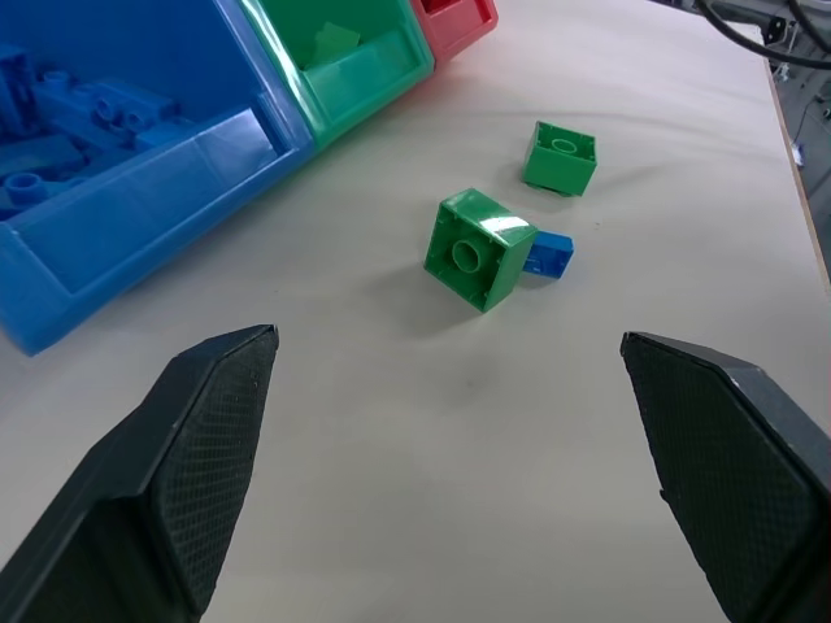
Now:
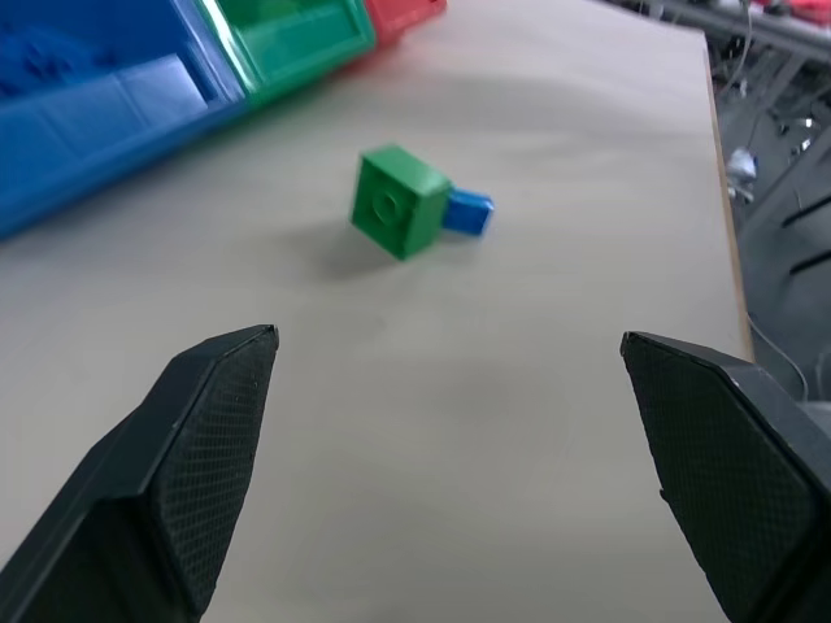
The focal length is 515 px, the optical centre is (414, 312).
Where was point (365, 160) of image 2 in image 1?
[442, 207]
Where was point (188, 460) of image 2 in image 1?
on the gripper
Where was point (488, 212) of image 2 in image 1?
[570, 254]
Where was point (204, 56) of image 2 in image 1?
[275, 105]
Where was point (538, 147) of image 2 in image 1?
[607, 171]
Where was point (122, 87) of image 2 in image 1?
[199, 146]
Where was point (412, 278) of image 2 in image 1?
[494, 330]
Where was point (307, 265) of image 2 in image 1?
[385, 320]
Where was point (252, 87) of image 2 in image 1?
[322, 131]
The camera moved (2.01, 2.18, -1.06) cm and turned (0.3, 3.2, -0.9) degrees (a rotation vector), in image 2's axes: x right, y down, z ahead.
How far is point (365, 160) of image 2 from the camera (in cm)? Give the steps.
Match in image 1: (442, 207)
Lens distortion: small
Corrected for the turn = (442, 207) rotated by (-0.3, -3.2, 0.9) degrees = (415, 210)
Parallax in x = 415 - 365 = 50 px
Pixels from centre = 415 - 414 = 1 px
Depth = (focal length * move right - pixels from centre * move ahead) / parallax = (515 * 2.01 - 1 * (-1.06)) / 50 = (1035.15 - (-1.06)) / 50 = 1036.21 / 50 = 20.7 cm
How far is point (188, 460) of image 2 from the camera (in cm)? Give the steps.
Match in image 1: it moves with the camera, so can't triangulate
Estimated depth: about 6.3 cm
